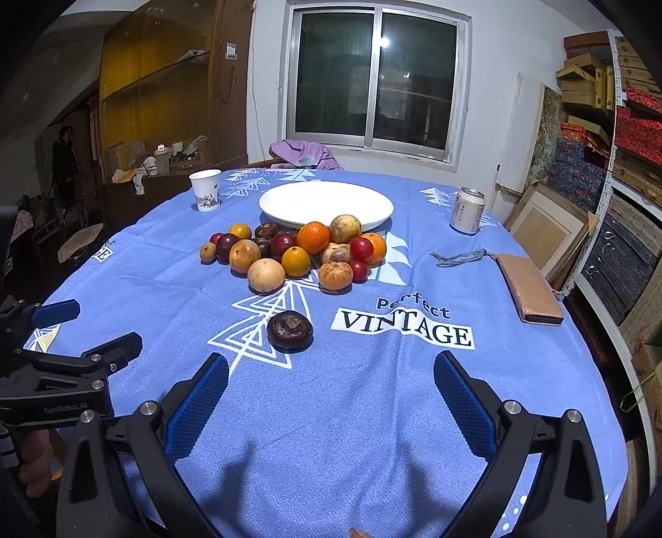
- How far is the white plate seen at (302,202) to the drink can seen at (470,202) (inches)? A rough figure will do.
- approximately 14 inches
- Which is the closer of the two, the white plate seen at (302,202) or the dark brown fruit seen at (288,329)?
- the dark brown fruit
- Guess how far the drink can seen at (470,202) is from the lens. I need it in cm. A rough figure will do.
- approximately 44 centimetres
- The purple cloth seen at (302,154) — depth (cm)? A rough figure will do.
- approximately 124 centimetres
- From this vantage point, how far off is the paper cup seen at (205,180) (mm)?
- approximately 460 millimetres
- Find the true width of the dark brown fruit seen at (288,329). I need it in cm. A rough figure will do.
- approximately 4 centimetres
